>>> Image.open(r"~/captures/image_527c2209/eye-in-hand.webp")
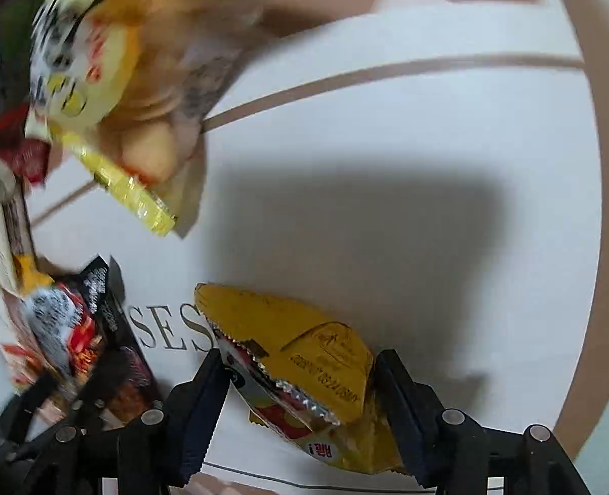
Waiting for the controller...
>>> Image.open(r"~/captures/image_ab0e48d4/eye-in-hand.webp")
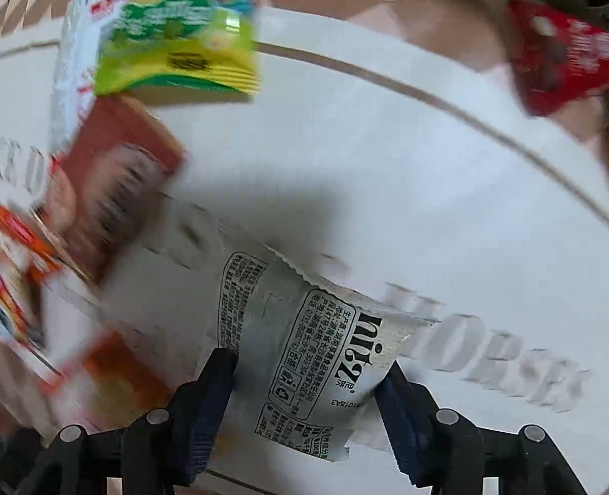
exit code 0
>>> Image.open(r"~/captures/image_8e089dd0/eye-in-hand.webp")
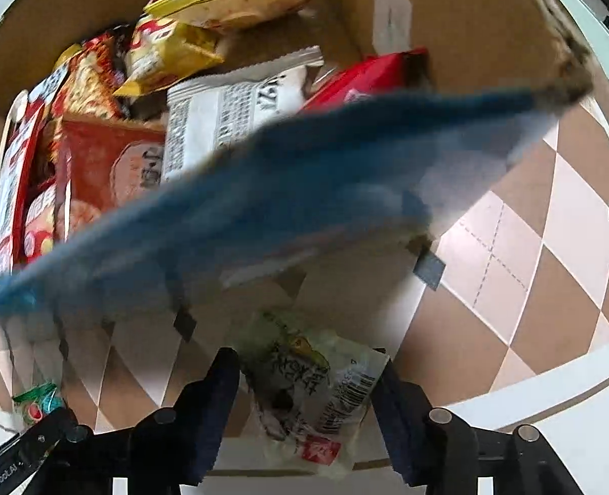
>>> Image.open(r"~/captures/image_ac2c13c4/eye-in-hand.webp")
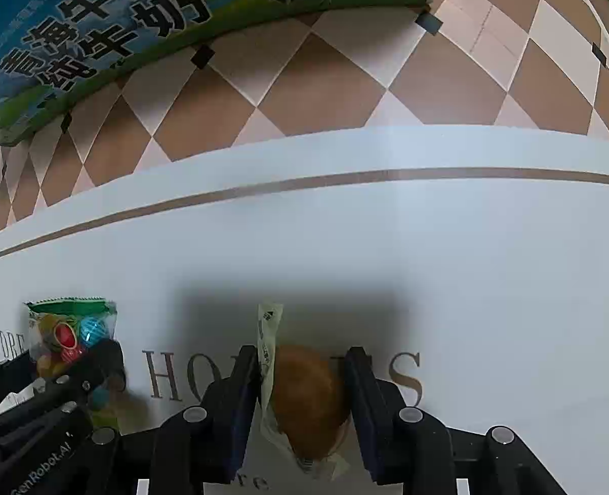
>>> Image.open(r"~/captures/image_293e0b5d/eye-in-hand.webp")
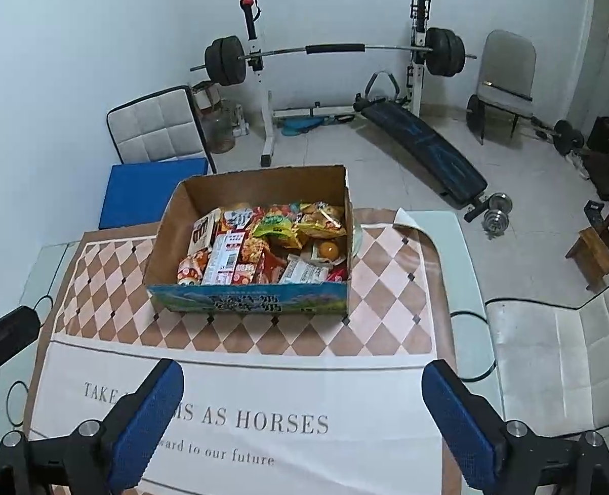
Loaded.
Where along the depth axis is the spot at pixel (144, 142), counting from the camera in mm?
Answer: 1123
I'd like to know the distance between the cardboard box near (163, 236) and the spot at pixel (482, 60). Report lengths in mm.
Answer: 2227
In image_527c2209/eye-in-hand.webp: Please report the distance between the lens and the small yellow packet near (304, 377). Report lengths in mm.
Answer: 83
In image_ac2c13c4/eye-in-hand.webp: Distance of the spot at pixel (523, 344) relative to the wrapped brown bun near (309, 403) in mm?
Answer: 91
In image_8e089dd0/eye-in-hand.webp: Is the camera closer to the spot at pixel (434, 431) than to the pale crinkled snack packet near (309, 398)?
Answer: Yes
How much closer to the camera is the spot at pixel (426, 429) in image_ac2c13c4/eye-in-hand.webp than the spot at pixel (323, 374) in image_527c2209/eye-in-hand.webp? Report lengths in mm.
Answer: 24
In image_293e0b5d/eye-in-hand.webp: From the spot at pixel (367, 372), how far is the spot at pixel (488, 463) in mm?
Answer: 412
